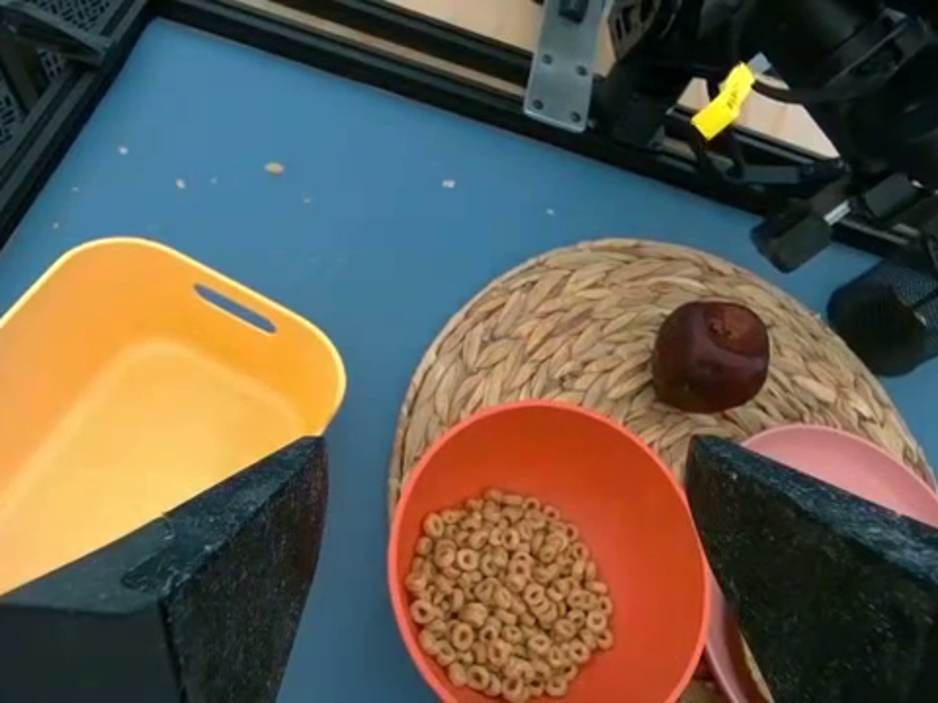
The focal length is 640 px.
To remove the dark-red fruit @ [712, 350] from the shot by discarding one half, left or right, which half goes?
right
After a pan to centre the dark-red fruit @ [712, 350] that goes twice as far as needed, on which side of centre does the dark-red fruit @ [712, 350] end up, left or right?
left
